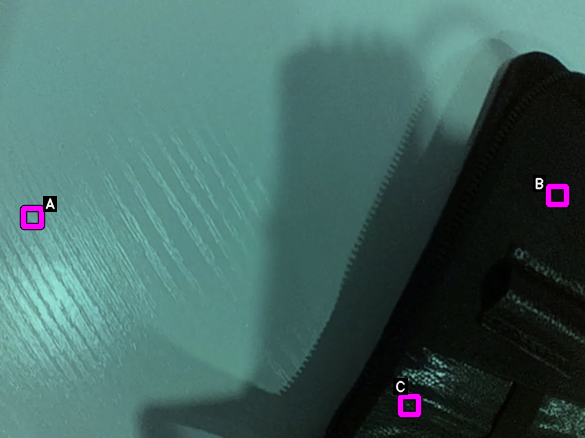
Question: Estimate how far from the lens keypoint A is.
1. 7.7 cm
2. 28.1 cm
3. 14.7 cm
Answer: 1. 7.7 cm

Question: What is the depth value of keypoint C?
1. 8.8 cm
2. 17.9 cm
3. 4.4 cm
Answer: 1. 8.8 cm

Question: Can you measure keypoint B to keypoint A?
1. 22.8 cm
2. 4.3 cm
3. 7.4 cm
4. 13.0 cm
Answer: 4. 13.0 cm

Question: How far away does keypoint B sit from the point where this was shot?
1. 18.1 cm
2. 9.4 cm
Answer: 2. 9.4 cm

